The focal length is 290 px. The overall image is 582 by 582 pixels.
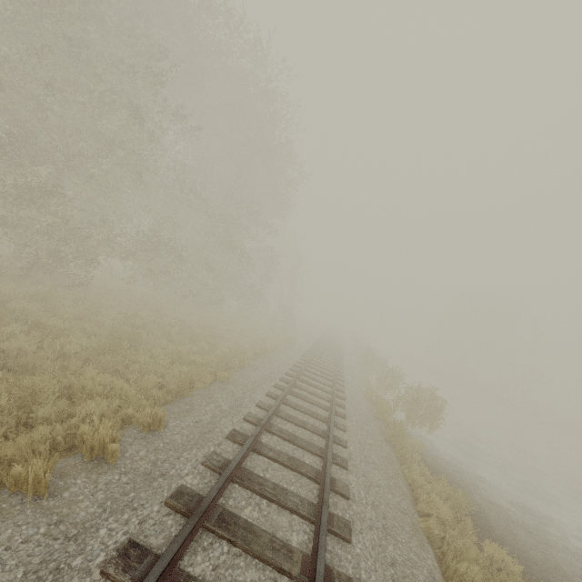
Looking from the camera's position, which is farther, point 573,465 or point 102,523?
point 573,465

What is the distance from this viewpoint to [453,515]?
669 centimetres

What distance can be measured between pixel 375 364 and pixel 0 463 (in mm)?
21015

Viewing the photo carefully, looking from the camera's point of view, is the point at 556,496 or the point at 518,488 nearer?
the point at 518,488

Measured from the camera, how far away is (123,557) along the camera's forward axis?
9.34ft

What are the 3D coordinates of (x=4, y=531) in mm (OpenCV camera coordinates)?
(-2840, 2381, 2881)

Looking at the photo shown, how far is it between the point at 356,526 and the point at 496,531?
5646 mm

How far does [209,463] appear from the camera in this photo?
4.66 meters

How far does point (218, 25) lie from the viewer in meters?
15.3

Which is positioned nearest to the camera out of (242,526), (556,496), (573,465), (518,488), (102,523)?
(102,523)

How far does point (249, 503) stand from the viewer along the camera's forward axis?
423cm

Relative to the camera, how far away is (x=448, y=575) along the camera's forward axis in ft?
16.6

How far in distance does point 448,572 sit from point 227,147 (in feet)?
72.3

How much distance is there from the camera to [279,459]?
549 centimetres

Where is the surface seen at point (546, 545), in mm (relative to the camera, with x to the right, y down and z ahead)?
(6838, 6790, 7773)

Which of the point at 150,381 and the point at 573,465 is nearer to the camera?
the point at 150,381

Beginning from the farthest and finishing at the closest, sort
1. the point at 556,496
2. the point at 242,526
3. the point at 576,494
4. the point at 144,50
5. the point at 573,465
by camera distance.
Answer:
the point at 573,465 > the point at 576,494 > the point at 556,496 > the point at 144,50 > the point at 242,526

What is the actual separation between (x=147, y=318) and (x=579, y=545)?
16679 millimetres

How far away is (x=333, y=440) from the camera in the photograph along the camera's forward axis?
283 inches

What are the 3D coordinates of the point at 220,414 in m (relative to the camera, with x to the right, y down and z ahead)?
(-1.64, 2.86, 6.76)

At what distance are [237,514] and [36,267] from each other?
15320mm

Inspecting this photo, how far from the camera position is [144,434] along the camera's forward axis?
5105 mm

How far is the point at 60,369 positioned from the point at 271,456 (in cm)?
508
